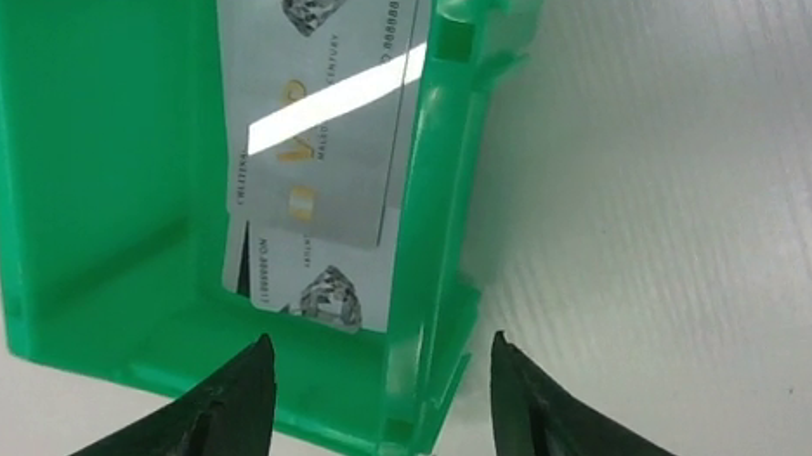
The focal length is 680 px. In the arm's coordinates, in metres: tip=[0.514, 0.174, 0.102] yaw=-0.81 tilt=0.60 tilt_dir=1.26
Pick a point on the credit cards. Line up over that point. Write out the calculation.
Credit cards: pixel (314, 110)
Where the gripper would land: (389, 348)
Gap right in the image ~ -0.046 m
Gap up in the image ~ 0.044 m
Image right, in the arm's axes = (cos(yaw), sin(yaw)) = (cos(-0.81), sin(-0.81)) = (0.689, -0.724)
Image up, in the arm's axes = (-sin(yaw), cos(yaw)) = (0.724, 0.689)
Move = gap right * image right + gap up * image up = -0.046 * (0.689, -0.724) + 0.044 * (0.724, 0.689) = (0.000, 0.064) m
Target = tip + move = (0.514, 0.174) + (0.000, 0.064) = (0.514, 0.238) m
Distance to move = sqrt(0.000**2 + 0.064**2) = 0.064 m
Lined up before the move (within 0.02 m)? 0.064 >= 0.02, so no
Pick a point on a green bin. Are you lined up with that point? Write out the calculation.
Green bin: pixel (92, 110)
Where the gripper would land: (389, 348)
Gap right in the image ~ -0.093 m
Gap up in the image ~ 0.049 m
Image right, in the arm's axes = (cos(yaw), sin(yaw)) = (cos(-0.81), sin(-0.81)) = (0.689, -0.724)
Image up, in the arm's axes = (-sin(yaw), cos(yaw)) = (0.724, 0.689)
Move = gap right * image right + gap up * image up = -0.093 * (0.689, -0.724) + 0.049 * (0.724, 0.689) = (-0.029, 0.101) m
Target = tip + move = (0.514, 0.174) + (-0.029, 0.101) = (0.485, 0.275) m
Distance to move = sqrt((-0.029)**2 + 0.101**2) = 0.105 m
Lined up (within 0.02 m)? 0.105 >= 0.02, so no
